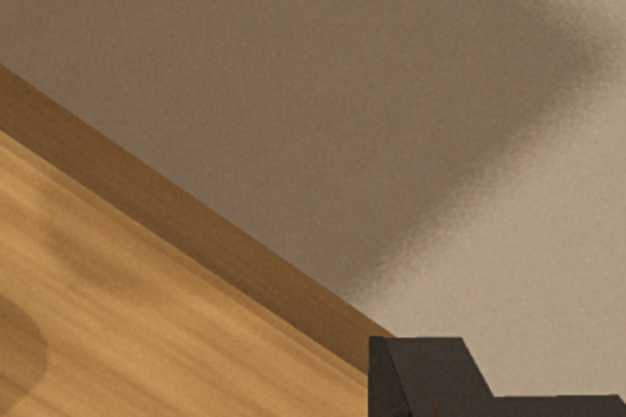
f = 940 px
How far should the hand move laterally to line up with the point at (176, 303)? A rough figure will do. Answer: 0.01 meters to the right.
